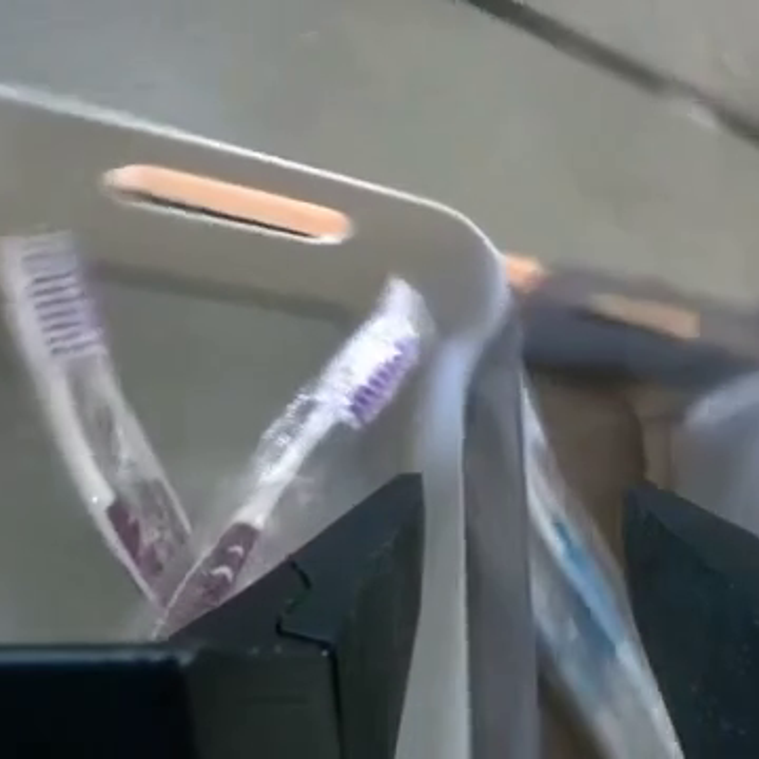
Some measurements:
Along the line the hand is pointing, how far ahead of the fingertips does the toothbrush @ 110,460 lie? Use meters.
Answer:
Roughly 0.046 m.
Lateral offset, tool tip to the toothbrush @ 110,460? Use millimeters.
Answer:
92 mm left.
